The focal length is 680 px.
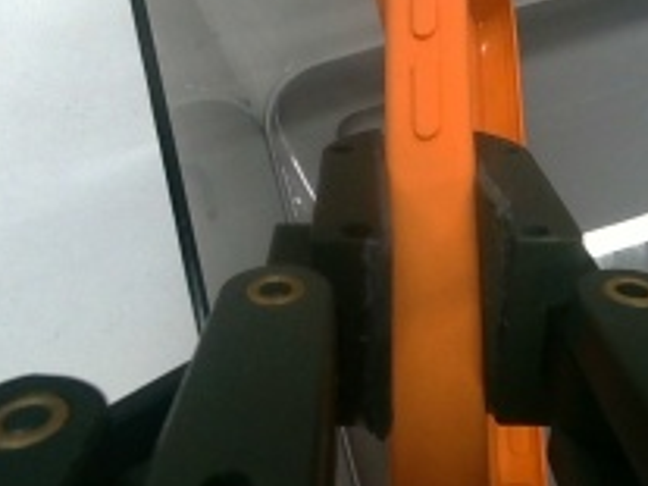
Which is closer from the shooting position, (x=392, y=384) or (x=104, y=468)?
(x=104, y=468)

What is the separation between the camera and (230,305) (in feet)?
0.258

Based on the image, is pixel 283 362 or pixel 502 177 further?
pixel 502 177

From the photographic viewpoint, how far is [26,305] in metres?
0.183

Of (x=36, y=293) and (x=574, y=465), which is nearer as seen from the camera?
(x=574, y=465)

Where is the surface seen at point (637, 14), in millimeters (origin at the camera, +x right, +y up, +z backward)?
(87, 63, -182)

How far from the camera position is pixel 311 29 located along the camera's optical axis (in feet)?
0.639

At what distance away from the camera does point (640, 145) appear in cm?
17.1

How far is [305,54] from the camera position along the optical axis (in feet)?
0.632

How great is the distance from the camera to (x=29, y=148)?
197 millimetres

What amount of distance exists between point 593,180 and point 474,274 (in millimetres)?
96

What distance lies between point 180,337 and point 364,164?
0.298 feet

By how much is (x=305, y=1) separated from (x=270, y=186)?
6.1cm

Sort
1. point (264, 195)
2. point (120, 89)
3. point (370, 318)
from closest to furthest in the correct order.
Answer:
point (370, 318) → point (264, 195) → point (120, 89)

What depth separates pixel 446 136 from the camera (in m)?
0.096

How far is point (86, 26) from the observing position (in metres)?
0.207

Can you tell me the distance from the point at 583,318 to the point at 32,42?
18.9 cm

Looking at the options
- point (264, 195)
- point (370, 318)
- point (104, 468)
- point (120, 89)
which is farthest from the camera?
point (120, 89)

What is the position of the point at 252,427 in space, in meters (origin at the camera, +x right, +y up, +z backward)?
(-0.006, -0.016, -0.060)

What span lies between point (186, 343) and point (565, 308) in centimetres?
11.5

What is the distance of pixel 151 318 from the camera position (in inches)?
7.01

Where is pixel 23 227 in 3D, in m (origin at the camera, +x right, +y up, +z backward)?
(-0.082, 0.004, -0.190)
